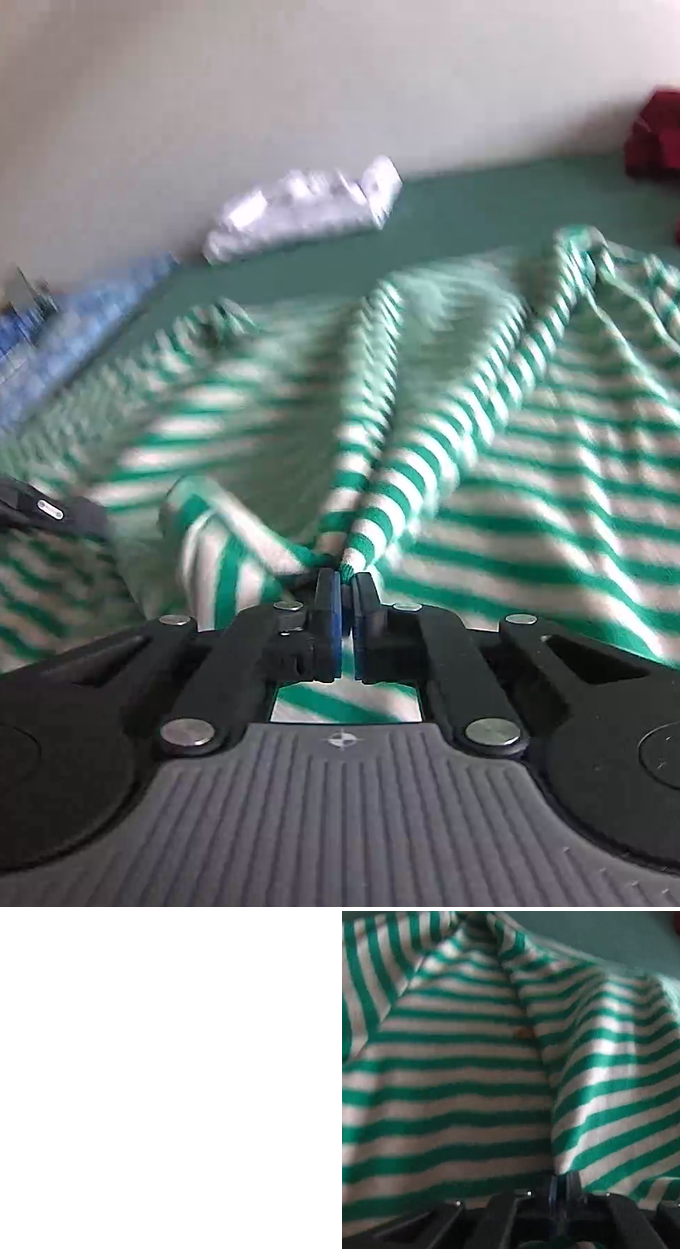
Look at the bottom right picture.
[request] Find the distance between the green bed at (592, 913) and the camera.
[reply] 43.7 centimeters.
[request] distance camera the point at (605, 1175)
[reply] 18.7 centimeters.
[request] the depth at the point at (427, 937)?
[reply] 25.4 centimeters.
